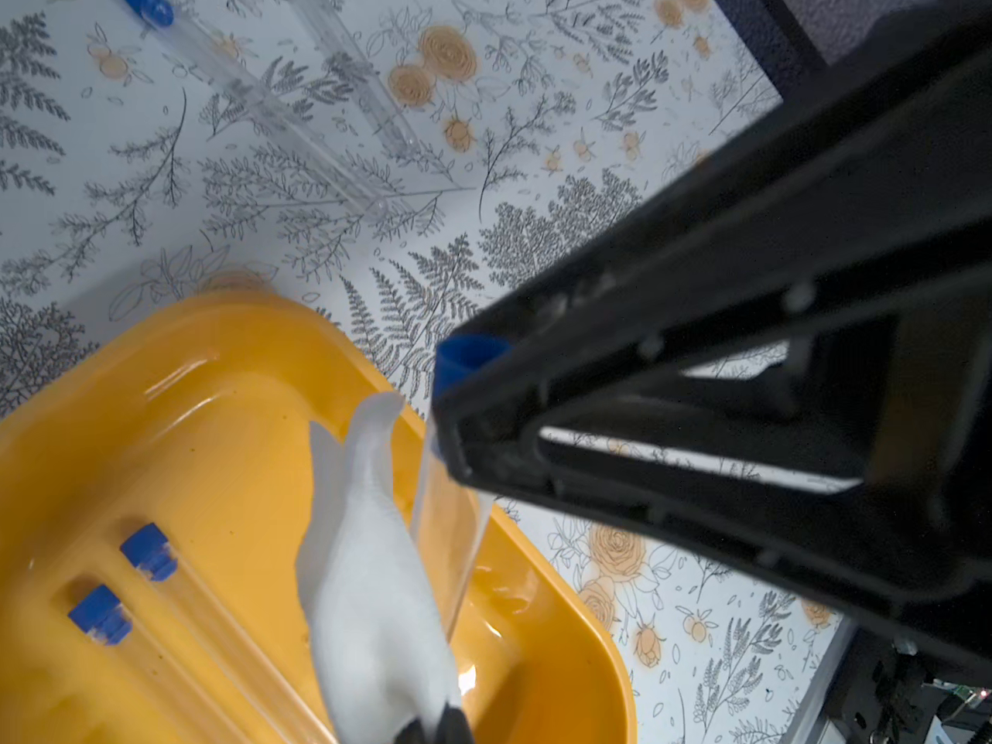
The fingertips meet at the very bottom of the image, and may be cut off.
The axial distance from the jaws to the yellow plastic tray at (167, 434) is 14.0 centimeters.
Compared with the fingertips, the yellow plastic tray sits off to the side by 11.2 centimeters to the left.
